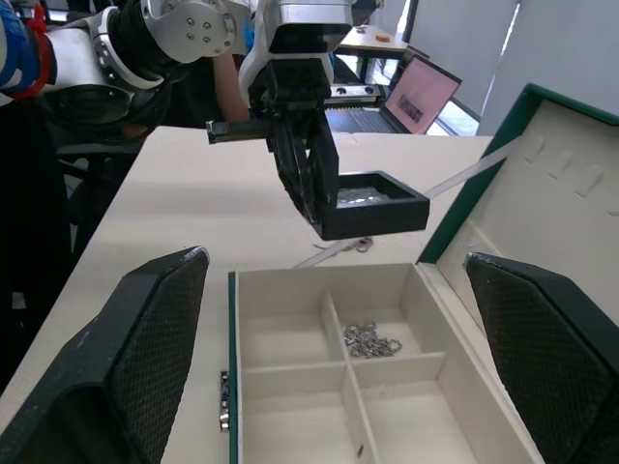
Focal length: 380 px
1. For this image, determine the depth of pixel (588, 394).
61 mm
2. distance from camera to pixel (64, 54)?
283 mm
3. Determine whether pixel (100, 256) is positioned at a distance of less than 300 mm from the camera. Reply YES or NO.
NO
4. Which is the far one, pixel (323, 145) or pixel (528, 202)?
pixel (528, 202)
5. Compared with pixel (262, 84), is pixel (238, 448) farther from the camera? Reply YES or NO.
NO
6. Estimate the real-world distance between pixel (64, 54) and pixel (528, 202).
362 mm
